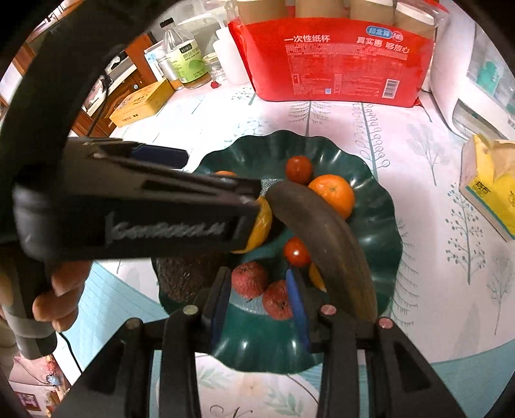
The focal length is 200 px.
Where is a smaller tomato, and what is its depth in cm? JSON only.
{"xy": [295, 251], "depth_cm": 15.4}
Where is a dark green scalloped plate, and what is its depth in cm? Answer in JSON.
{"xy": [254, 343], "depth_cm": 14.7}
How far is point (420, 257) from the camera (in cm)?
14.7
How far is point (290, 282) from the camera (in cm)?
10.6
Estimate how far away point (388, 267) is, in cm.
13.5
